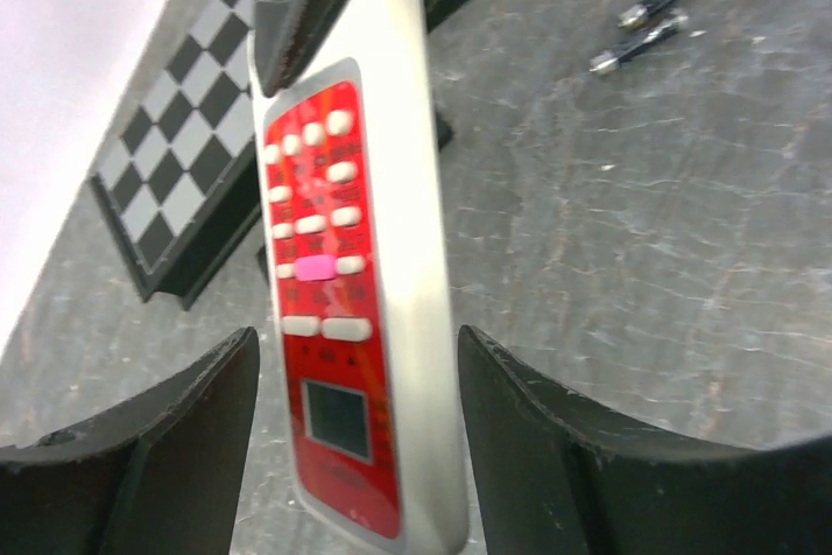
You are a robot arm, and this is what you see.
Q1. Please find the distance between the remote @ (351, 205) and the gripper's fingertips. Answer in millimetres.
A1. 58 millimetres

